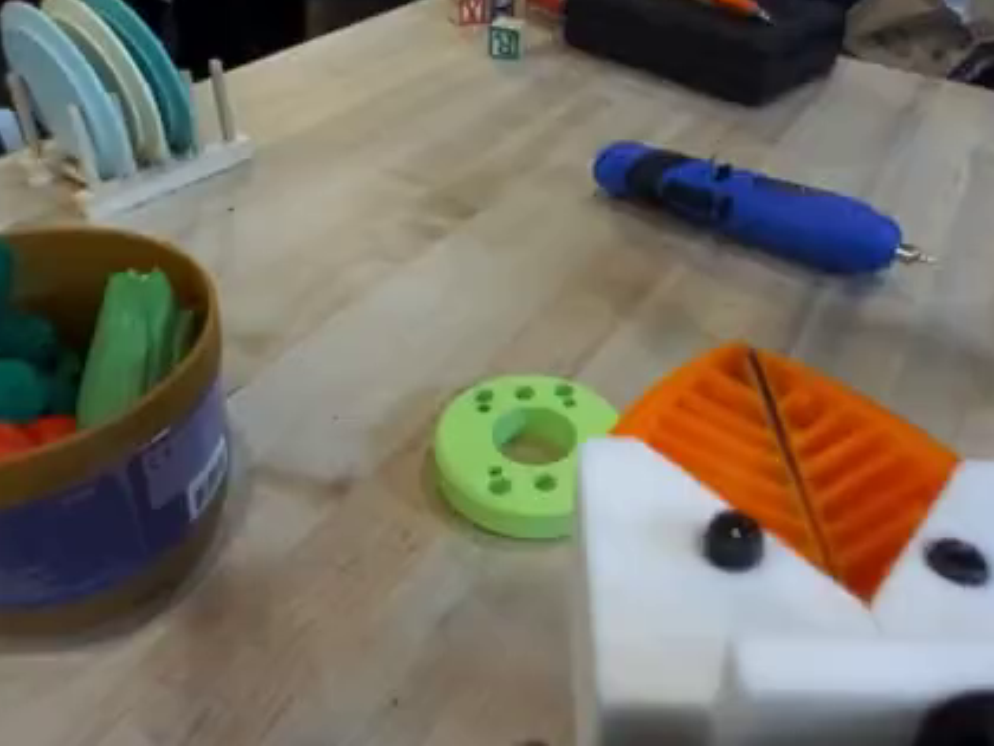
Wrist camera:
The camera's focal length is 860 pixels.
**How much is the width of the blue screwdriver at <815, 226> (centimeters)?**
About 4.3 cm

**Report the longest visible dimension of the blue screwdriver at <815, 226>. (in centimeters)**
About 23.0 cm

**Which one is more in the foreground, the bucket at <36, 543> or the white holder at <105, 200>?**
The bucket

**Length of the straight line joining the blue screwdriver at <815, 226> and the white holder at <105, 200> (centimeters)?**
About 44.4 cm

